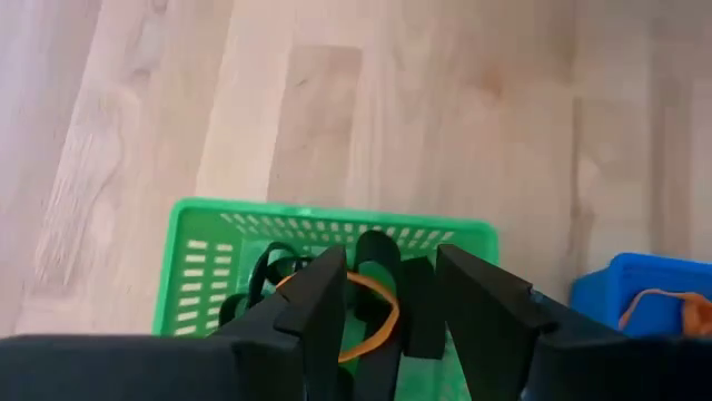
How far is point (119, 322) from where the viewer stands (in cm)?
21.5

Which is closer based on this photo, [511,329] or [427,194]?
[511,329]

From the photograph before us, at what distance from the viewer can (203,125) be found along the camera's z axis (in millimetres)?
235

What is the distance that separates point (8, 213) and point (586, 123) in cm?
37.4

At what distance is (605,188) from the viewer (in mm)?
219

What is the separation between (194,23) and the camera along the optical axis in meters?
0.247

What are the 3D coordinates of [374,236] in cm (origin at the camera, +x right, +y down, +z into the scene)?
(0.7, 1.6, 17.4)

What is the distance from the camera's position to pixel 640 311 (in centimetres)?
20.5

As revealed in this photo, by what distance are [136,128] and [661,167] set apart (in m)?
0.335

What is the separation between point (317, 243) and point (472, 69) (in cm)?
15.0

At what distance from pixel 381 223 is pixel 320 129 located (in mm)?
95

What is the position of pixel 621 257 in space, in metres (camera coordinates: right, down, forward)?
(0.116, 0.024, 0.157)

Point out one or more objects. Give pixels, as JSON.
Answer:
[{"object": "orange band", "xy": [369, 315]}]

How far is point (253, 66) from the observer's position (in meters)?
0.241

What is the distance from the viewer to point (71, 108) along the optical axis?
24.0cm

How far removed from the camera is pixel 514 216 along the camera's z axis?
0.218 metres

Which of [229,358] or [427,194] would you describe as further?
[427,194]

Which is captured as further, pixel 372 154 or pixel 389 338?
pixel 372 154
